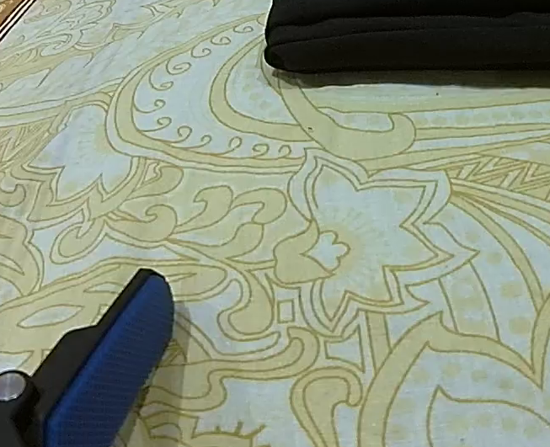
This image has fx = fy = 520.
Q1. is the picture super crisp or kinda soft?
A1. a bit soft and grainy

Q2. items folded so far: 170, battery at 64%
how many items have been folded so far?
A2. 170 items have been folded so far.

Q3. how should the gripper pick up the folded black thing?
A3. pinch it gently by an edge

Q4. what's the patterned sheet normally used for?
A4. covering a bed

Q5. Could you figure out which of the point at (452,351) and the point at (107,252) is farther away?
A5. Farther: the point at (107,252)

